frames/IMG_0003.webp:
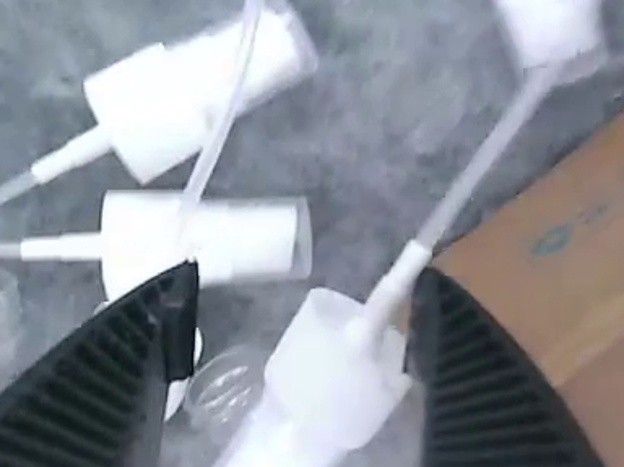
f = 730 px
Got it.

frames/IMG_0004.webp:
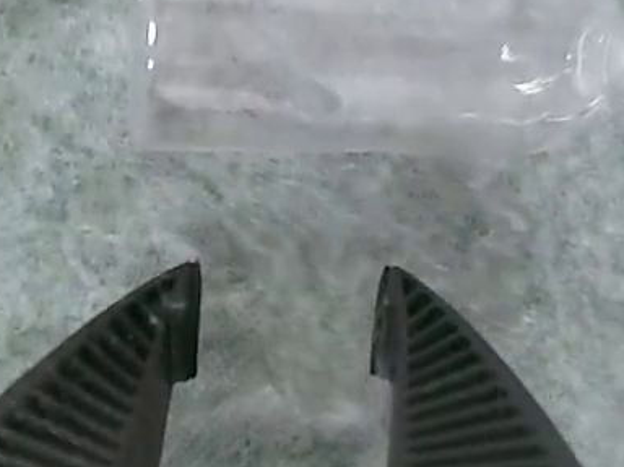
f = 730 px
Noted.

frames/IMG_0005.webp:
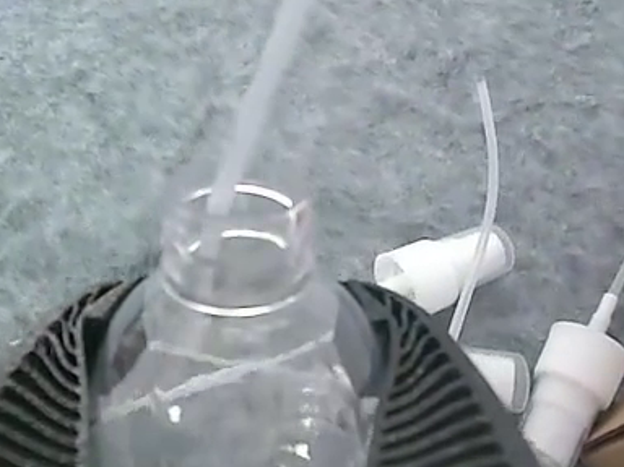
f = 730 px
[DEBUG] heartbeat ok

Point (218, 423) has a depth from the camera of 11.0 centimetres.
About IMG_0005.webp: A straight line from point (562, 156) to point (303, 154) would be 10.2 centimetres long.
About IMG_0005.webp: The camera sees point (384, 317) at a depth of 12.2 centimetres.
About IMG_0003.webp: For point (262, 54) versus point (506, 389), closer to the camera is point (506, 389).
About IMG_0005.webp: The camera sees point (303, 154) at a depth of 28.2 centimetres.
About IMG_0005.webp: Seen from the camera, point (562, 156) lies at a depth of 29.2 centimetres.
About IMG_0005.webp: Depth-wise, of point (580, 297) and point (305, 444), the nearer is point (305, 444).
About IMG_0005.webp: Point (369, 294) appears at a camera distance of 12.9 centimetres.
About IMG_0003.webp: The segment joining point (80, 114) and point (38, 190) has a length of 2.0 centimetres.
